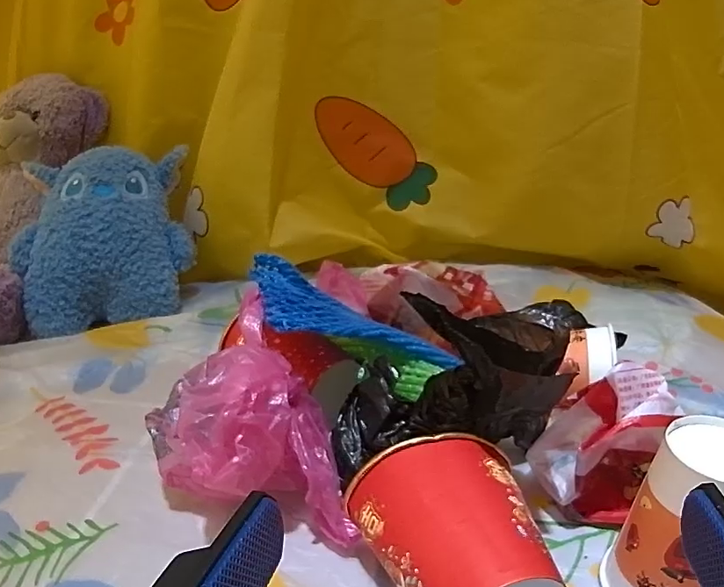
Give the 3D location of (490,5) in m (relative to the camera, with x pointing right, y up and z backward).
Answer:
(0.119, 0.310, -0.499)

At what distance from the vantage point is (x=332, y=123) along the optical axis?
59.0 centimetres

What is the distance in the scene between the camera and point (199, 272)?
23.31 inches

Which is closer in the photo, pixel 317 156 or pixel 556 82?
pixel 556 82

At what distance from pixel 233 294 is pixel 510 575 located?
17.90 inches

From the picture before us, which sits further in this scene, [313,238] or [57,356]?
[313,238]

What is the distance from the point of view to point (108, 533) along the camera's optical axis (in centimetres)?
24.1

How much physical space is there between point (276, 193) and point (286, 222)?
0.034 metres

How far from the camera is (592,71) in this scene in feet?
1.529

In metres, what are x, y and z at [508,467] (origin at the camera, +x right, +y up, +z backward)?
(0.066, -0.080, -0.230)

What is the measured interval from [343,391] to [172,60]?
451 mm

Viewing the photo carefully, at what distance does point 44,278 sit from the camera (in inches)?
17.75

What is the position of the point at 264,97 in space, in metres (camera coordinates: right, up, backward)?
(-0.102, 0.190, -0.495)

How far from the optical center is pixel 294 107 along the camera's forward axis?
0.547m

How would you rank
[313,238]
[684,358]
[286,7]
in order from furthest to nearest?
[313,238], [286,7], [684,358]

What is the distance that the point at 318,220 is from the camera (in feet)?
1.940

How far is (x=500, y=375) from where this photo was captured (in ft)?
0.699

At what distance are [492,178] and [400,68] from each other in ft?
0.545

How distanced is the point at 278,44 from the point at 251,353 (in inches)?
13.92

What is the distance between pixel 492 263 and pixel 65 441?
0.484m

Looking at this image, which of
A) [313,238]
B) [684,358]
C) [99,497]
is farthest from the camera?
[313,238]

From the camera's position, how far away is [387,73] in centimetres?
57.6

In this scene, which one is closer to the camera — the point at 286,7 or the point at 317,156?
the point at 286,7
